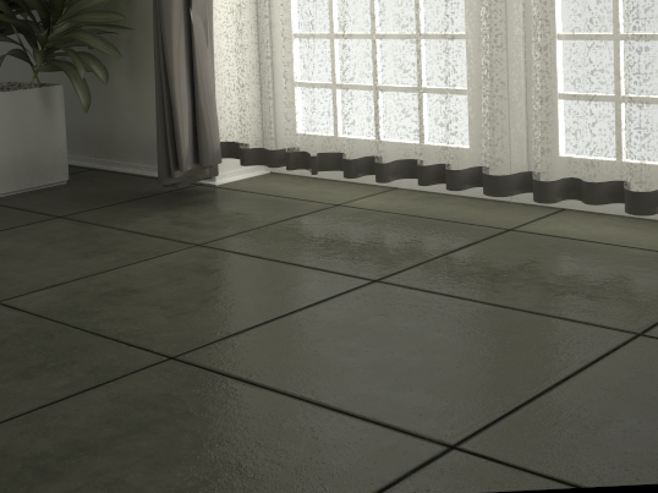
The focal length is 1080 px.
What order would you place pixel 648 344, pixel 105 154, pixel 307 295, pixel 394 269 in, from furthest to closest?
1. pixel 105 154
2. pixel 394 269
3. pixel 307 295
4. pixel 648 344

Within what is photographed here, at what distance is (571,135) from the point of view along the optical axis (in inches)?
109

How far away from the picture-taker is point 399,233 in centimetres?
294

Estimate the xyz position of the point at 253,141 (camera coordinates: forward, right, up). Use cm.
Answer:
(344, -24, 33)

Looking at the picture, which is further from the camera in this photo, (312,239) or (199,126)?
(199,126)

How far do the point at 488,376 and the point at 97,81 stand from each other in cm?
253

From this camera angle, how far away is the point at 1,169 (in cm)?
357

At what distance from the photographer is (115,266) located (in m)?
2.69

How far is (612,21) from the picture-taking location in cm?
264

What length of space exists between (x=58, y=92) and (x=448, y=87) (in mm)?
1502

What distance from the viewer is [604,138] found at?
8.88 ft

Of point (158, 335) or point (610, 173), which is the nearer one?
point (158, 335)

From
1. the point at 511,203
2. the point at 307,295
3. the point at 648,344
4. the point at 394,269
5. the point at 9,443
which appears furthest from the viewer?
the point at 511,203

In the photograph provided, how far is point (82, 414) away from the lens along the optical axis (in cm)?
181

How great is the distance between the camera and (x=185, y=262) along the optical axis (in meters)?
2.71

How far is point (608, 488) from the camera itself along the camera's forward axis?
5.76 ft

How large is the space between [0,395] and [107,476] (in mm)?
395

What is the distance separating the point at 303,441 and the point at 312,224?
4.64 feet

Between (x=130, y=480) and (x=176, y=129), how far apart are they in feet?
5.97

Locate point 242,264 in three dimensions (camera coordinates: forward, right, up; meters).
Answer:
(2.67, -0.21, -0.04)

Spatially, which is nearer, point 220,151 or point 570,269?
point 570,269

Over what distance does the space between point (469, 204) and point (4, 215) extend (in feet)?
4.64

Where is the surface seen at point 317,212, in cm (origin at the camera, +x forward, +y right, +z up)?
(322, -3, 10)
